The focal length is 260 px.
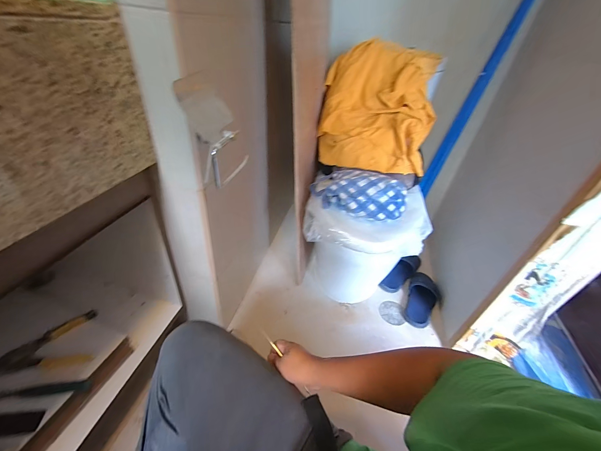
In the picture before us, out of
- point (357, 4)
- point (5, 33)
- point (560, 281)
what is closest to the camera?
point (5, 33)

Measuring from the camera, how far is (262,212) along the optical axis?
1029mm

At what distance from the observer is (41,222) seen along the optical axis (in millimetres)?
360

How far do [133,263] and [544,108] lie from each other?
141.9 centimetres

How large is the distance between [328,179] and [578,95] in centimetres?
71.2

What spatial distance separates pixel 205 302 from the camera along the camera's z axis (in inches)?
32.21

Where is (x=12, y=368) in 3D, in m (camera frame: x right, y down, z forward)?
(-0.655, 0.326, 0.594)

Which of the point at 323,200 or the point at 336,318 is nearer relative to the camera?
the point at 323,200

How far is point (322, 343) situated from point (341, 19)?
4.416 ft

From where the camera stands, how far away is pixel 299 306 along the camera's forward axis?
3.418ft

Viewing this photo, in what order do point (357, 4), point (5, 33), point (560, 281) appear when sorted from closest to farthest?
point (5, 33) → point (560, 281) → point (357, 4)

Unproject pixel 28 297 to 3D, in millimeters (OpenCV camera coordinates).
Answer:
(-807, 215, 775)

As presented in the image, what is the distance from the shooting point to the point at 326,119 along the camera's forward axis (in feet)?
2.952

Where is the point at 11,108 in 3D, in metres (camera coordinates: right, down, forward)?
(-0.334, -0.135, 0.302)

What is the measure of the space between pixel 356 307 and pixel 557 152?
2.579 feet

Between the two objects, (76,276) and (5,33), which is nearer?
(5,33)

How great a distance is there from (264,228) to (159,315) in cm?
50.5

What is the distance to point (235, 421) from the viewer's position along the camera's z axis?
414 mm

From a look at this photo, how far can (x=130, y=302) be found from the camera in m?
0.812

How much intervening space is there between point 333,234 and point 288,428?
463 mm

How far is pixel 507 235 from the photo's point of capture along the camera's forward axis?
2.681ft

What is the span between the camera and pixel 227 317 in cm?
90.3

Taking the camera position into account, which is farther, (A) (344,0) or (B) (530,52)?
(A) (344,0)
